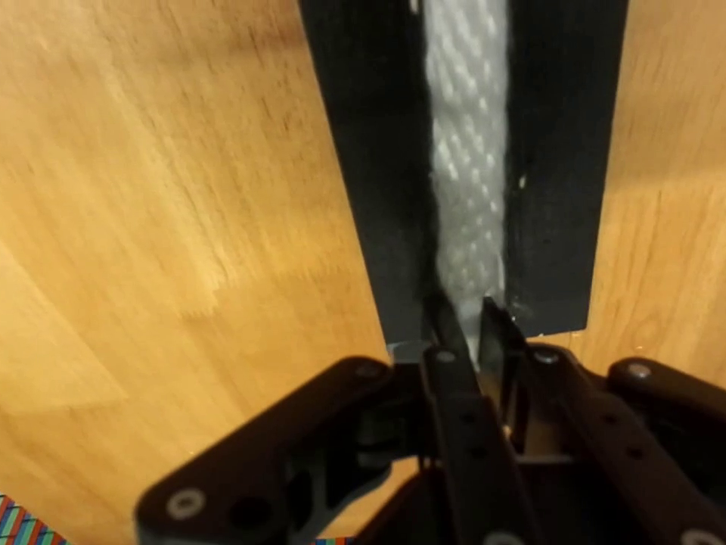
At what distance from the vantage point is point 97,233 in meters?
0.233

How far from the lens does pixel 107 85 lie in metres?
0.189

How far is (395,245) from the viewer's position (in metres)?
0.160

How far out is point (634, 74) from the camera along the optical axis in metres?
0.185

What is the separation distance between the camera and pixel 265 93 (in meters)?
0.190

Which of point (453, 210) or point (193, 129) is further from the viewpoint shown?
point (193, 129)

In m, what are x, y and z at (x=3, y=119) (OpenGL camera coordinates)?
(-0.127, 0.054, -0.197)

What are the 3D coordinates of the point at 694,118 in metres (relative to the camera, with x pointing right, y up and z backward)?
(0.117, 0.054, -0.196)

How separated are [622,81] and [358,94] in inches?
4.22

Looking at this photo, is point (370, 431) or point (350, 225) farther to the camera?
point (350, 225)

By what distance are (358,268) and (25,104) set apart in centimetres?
13.9

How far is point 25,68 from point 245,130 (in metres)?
0.073

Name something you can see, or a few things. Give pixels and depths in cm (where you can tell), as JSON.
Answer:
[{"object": "black bar", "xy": [375, 151], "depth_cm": 14.0}, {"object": "white rope", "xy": [470, 151]}]

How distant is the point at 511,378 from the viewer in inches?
5.25

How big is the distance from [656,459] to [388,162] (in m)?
0.089

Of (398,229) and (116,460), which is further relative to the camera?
(116,460)

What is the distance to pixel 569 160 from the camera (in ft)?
0.475

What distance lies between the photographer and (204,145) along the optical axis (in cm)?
20.4
